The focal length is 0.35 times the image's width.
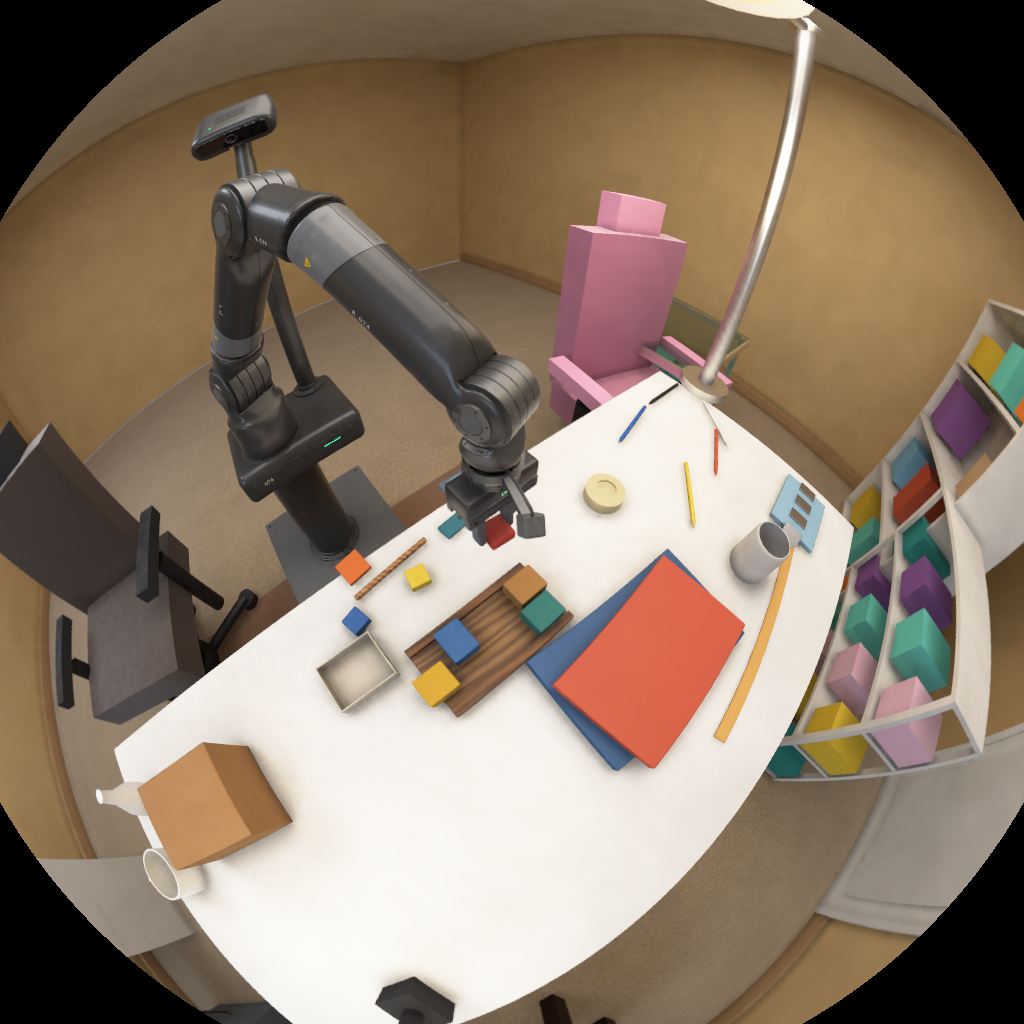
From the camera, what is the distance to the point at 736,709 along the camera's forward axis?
0.494 meters

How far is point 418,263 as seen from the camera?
3.549m

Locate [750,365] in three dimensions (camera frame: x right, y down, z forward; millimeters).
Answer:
(1882, -1156, 2194)

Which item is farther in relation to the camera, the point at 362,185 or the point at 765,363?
the point at 362,185

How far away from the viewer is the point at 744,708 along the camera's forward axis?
49.7 centimetres

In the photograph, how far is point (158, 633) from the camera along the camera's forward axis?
0.627 m

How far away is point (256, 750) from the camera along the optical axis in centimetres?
41.3

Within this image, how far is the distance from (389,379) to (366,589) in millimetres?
1963

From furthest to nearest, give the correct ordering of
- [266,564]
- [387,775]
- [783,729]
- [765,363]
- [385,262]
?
[765,363], [266,564], [783,729], [387,775], [385,262]

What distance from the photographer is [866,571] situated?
1.003m

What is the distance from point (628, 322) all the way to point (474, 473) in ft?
3.635

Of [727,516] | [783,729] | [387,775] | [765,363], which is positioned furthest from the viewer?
[765,363]

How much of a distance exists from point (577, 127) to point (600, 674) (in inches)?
150.03

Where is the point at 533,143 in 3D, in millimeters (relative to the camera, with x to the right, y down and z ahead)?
(207, -3553, 2089)

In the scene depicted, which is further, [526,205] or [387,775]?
[526,205]

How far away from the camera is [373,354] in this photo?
237.3 centimetres

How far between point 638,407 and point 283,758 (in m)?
1.180

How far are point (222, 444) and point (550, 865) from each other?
2700mm

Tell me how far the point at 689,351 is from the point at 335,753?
169.9 centimetres

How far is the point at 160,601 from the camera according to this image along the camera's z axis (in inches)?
26.84

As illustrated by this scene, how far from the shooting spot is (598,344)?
115.0cm

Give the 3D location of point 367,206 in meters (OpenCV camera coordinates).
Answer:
(-1.550, -3.276, 2.580)

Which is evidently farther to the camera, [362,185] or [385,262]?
[362,185]
